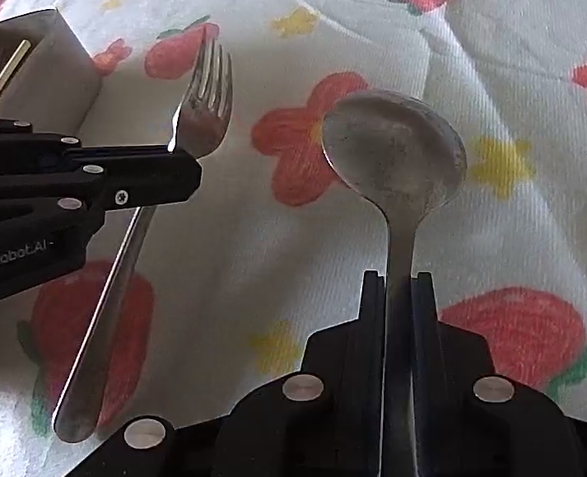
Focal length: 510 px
Q: Tell me how far it is between point (x=530, y=379) and the spoon at (x=395, y=154). Round it. Spell it out.
A: eight centimetres
Q: How far does point (x=302, y=240) sit from point (x=217, y=289)? Round it. Spell it out.
A: four centimetres
Q: Compute the depth of the spoon at (x=395, y=154) in camera coordinates. Round it. Spell it out.
A: fourteen centimetres
Q: From where this photo was taken, how far away is point (x=302, y=240)? Round it. Spell it out.
A: nineteen centimetres
Q: Which is farther away in this picture, point (x=217, y=289) or point (x=267, y=432)?
A: point (x=217, y=289)
Q: How far does point (x=530, y=379) lie from the point of view of this shot? Round it. Spell it out.
A: fourteen centimetres
